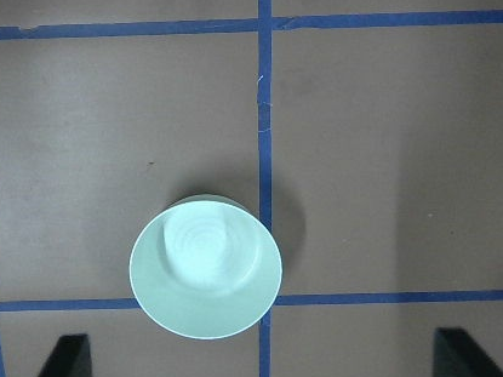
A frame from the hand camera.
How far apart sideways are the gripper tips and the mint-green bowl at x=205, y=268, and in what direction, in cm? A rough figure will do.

2 centimetres left.

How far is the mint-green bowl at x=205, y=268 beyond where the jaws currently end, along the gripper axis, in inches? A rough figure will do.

12 inches along the approach axis.

